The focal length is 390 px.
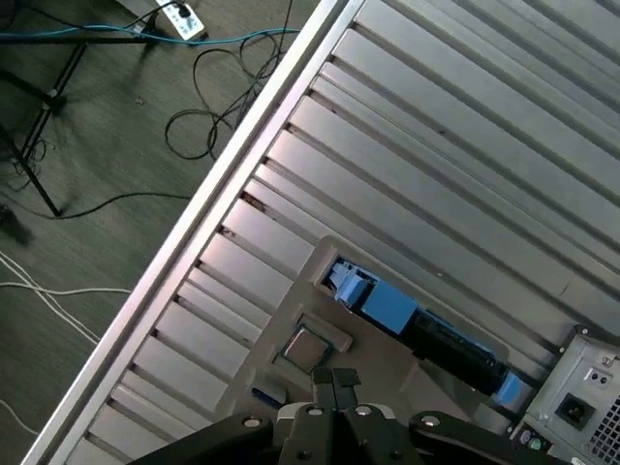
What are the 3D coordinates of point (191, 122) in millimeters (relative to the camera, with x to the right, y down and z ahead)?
(-368, -362, 1212)

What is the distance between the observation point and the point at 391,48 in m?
0.379

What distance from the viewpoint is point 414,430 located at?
0.107 metres

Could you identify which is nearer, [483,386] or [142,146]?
[483,386]

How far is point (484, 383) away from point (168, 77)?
1.269 metres

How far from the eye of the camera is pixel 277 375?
0.365 meters

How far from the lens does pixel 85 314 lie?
1.208 m

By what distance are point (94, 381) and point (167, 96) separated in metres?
1.047

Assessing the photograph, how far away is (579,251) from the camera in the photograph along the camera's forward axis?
38.2cm

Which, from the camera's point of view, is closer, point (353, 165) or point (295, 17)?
point (353, 165)

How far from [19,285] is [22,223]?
0.196 metres

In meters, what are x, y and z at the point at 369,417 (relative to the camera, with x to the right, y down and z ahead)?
(0.018, 0.053, 0.112)

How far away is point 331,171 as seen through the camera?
0.377 meters

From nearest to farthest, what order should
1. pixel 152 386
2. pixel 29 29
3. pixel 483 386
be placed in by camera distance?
pixel 483 386 → pixel 152 386 → pixel 29 29

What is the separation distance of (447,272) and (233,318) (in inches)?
8.43

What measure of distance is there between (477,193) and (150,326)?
0.346m

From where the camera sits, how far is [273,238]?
376 millimetres

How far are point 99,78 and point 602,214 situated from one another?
1340mm

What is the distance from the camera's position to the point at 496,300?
0.380 meters

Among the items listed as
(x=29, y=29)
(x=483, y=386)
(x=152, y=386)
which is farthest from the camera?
(x=29, y=29)

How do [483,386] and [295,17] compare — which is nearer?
[483,386]

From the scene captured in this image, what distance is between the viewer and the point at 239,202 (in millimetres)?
373

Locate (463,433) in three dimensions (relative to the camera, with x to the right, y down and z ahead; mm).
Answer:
(43, 54, 104)
